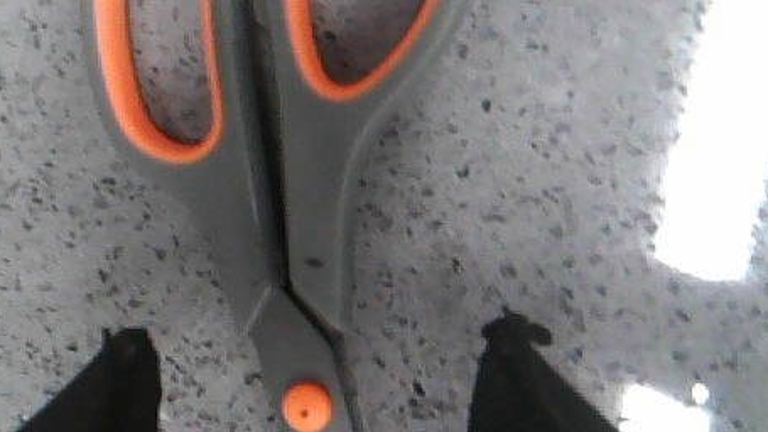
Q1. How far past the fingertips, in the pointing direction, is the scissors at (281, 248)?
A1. approx. 5.4 centimetres

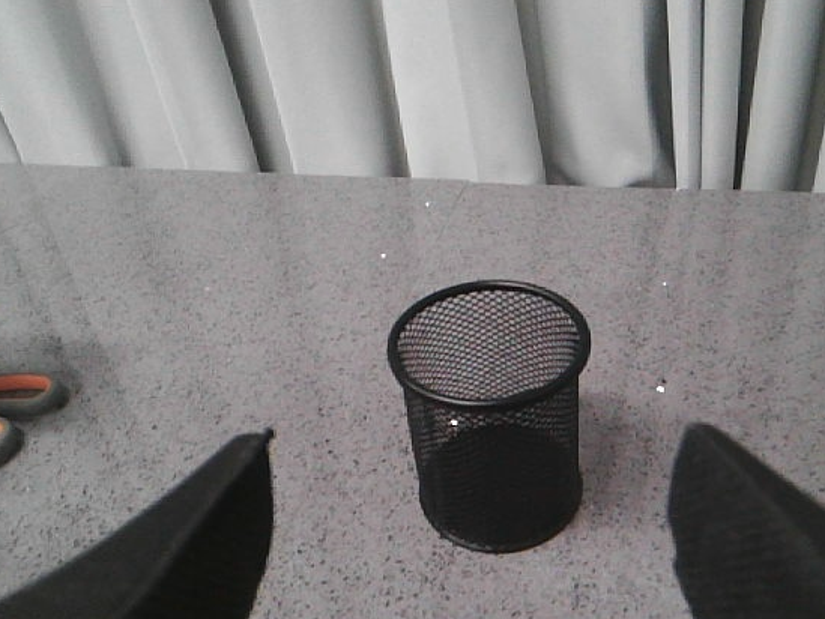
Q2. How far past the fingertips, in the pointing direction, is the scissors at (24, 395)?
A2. approx. 31.1 centimetres

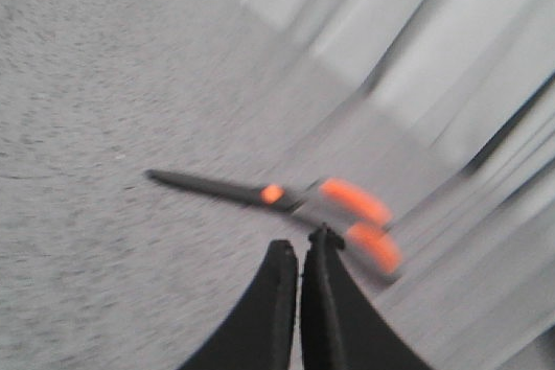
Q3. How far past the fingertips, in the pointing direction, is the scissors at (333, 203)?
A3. approx. 22.2 centimetres

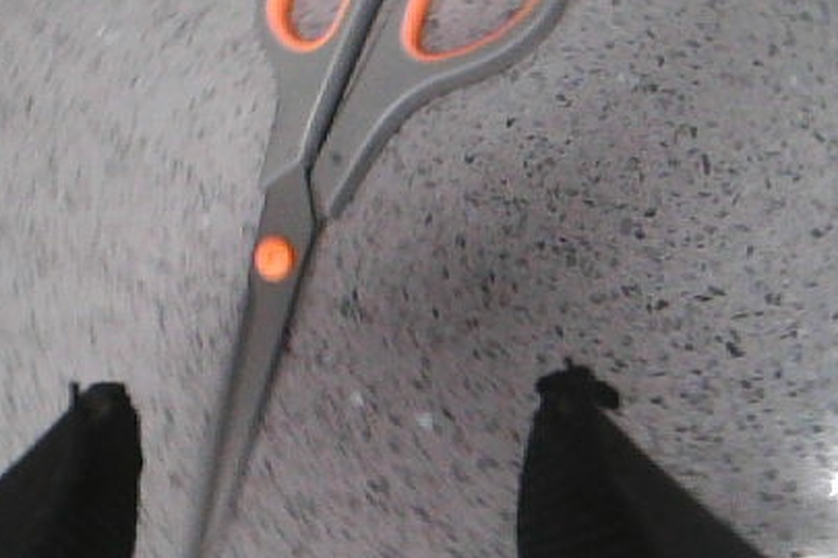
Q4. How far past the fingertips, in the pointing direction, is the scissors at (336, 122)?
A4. approx. 16.0 centimetres

